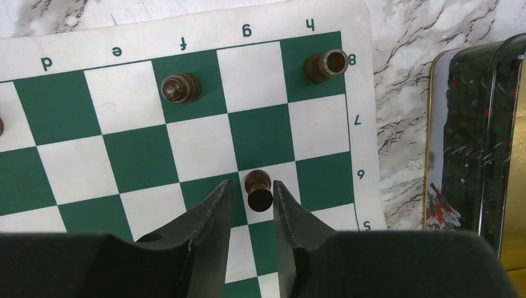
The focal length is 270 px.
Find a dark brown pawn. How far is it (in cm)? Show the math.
Pixel: (181, 84)
Endpoints: (180, 73), (180, 103)
Apparent size = 103 - 73 = 30 px
Physical size: about 1.3 cm
Distance = focal length * physical size / apparent size = 270 * 1.3 / 30 = 11.7 cm
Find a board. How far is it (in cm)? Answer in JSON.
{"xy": [117, 156], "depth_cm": 15.9}
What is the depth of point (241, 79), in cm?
15.9
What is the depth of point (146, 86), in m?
0.153
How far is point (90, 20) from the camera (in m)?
0.144
